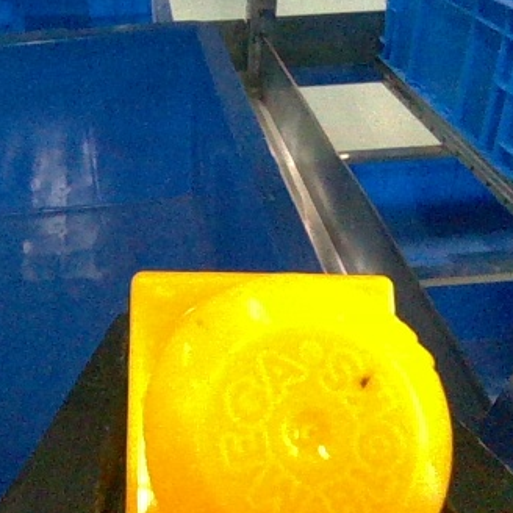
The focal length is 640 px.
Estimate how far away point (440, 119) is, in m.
0.79
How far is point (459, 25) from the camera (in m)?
0.70
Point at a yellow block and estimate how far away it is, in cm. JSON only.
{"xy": [285, 410], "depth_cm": 6.2}
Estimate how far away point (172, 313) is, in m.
0.08
